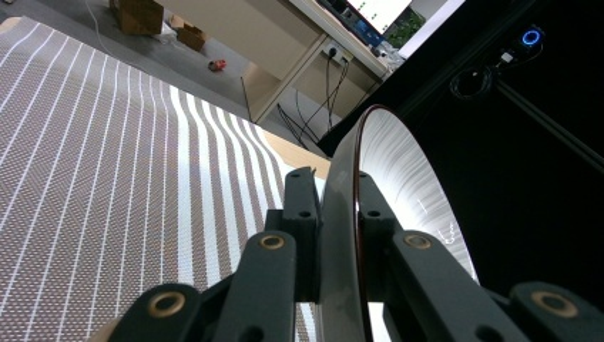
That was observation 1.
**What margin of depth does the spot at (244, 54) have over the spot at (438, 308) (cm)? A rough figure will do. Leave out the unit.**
155

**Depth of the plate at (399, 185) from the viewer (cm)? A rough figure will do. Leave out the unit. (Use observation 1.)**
19

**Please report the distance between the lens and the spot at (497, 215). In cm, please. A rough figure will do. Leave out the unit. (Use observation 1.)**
124

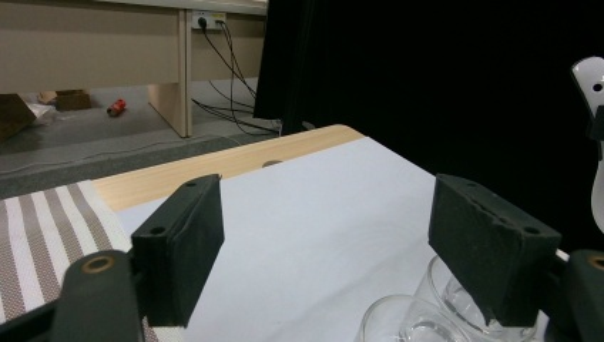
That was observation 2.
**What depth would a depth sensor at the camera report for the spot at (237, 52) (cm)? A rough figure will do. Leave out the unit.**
166

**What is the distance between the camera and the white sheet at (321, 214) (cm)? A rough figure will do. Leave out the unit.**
39

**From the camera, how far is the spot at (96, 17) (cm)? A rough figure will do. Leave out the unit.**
122

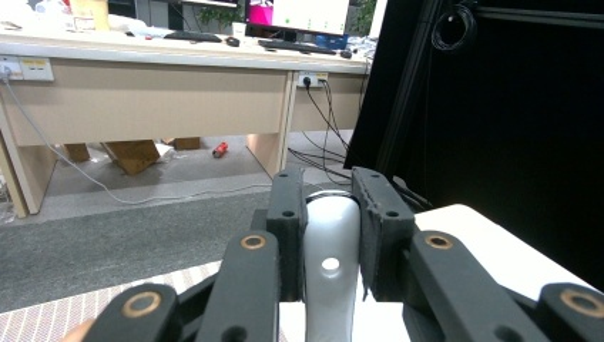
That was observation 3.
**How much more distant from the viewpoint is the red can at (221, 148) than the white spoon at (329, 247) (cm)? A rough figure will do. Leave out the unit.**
203

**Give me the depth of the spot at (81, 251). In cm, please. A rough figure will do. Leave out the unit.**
124

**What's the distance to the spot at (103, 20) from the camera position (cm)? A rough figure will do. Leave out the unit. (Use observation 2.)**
124

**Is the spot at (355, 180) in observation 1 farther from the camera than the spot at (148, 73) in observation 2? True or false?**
False

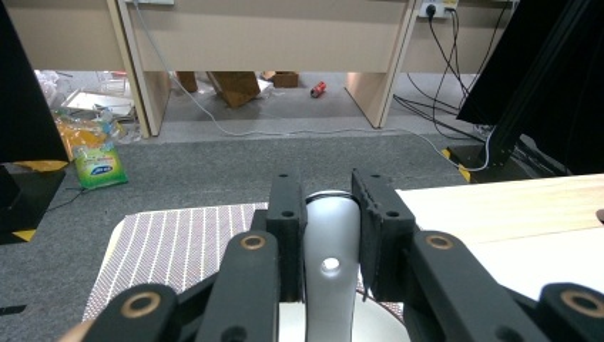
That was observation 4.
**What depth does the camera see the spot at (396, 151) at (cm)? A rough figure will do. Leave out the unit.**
161

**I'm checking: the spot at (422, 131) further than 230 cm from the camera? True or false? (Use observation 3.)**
False

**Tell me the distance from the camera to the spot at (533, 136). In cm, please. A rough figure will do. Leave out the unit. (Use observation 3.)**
111

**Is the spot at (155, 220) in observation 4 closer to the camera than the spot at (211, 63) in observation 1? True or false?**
True

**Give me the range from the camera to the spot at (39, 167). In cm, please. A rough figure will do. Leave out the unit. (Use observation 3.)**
146

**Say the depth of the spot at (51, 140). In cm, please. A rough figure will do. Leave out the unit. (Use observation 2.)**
153

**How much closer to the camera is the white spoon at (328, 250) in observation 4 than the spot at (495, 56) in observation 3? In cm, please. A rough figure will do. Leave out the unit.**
111

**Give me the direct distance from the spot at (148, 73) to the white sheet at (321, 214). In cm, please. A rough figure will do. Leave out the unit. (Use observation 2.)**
143

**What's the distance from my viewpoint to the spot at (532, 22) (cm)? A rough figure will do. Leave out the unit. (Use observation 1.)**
125

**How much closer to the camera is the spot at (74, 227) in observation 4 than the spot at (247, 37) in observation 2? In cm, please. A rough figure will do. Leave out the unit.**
56

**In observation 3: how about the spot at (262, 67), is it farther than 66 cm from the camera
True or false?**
True

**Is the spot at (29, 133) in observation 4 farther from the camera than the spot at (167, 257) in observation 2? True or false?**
True

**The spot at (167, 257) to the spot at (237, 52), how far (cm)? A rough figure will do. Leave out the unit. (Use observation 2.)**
175

